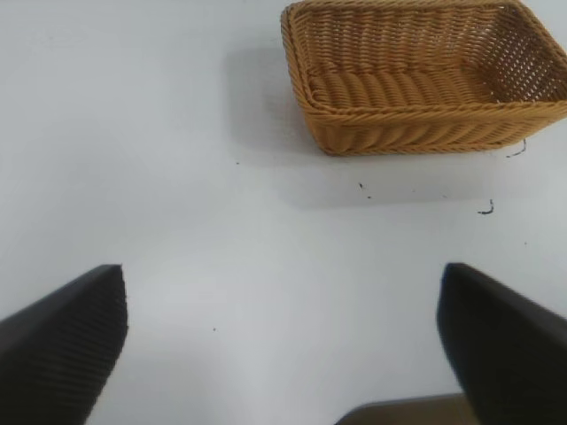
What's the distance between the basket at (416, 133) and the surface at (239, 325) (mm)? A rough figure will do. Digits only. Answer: 198
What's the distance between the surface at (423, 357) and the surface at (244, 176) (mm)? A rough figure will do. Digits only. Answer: 190
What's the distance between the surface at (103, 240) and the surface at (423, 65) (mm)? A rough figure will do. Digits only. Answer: 338
